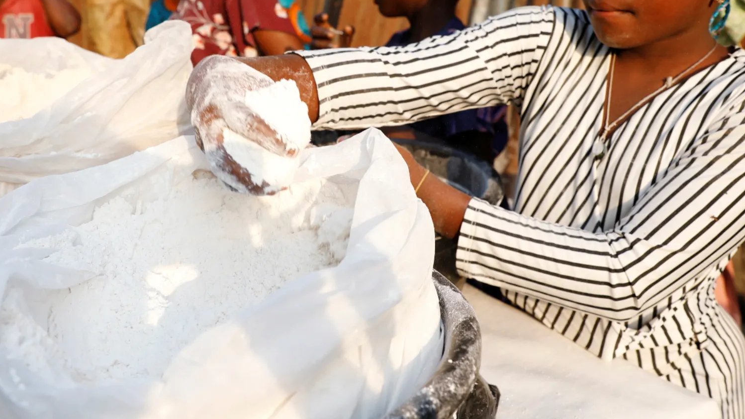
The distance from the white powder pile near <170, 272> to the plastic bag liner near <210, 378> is 16.7 centimetres.
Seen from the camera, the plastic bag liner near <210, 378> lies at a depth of 52.3 centimetres.
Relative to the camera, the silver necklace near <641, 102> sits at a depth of 99.6 centimetres.
